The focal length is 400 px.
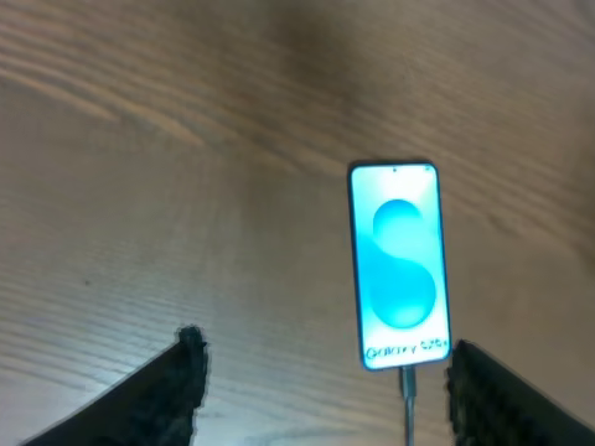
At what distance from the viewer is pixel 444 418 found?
0.317 metres

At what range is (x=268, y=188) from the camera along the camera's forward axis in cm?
30.4

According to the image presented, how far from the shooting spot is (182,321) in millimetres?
287

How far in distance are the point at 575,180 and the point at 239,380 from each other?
1.122 feet

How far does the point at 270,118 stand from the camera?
0.307 metres

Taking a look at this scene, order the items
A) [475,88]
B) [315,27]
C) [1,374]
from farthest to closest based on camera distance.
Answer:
[475,88], [315,27], [1,374]

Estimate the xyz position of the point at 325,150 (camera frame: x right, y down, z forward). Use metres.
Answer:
(0.022, -0.056, 0.313)

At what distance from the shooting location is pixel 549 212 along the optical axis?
0.347 m

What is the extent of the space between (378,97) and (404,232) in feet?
0.367

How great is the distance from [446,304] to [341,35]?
0.232 meters

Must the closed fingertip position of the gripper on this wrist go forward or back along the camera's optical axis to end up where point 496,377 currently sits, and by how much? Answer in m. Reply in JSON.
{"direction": "back", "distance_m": 0.023}

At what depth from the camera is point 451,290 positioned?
325mm

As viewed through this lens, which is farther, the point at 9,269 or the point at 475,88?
the point at 475,88

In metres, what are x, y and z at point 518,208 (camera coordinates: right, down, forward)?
(0.195, -0.013, 0.341)

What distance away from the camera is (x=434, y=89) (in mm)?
333

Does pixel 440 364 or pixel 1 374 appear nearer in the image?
pixel 1 374

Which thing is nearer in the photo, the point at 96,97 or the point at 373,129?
the point at 96,97

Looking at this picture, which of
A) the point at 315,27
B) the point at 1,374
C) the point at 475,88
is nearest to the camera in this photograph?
the point at 1,374

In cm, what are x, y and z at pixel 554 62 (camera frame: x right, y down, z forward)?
(24.1, -15.1, 35.8)

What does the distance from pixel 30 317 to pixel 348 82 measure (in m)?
0.280

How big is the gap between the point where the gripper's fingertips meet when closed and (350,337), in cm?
22.2

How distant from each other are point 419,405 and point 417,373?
2.6 cm

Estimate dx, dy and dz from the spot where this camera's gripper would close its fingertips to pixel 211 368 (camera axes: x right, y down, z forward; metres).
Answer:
(-0.066, 0.069, 0.194)

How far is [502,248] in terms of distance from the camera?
1.102ft

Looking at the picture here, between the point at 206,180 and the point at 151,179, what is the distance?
0.037 metres

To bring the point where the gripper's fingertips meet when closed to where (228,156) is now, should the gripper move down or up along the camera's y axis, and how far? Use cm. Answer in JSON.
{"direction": "up", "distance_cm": 8.2}

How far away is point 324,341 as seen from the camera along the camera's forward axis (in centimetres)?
30.4
